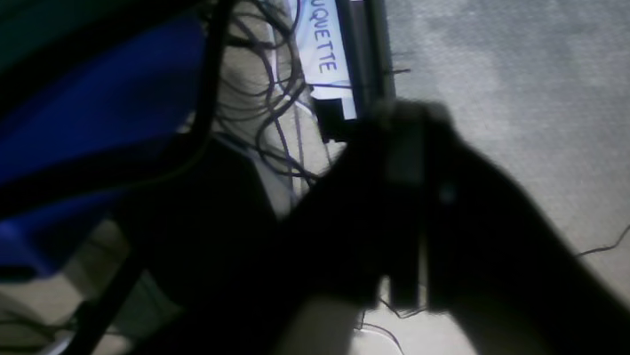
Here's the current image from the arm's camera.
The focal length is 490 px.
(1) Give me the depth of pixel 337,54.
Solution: roughly 61.3 centimeters
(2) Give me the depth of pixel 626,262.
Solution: roughly 74.1 centimeters
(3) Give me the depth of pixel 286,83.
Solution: roughly 65.0 centimeters
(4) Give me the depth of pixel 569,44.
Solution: roughly 56.6 centimeters
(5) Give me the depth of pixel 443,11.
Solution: roughly 58.1 centimeters
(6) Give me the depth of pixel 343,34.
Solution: roughly 59.4 centimeters
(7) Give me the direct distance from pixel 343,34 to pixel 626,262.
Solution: roughly 59.9 centimeters
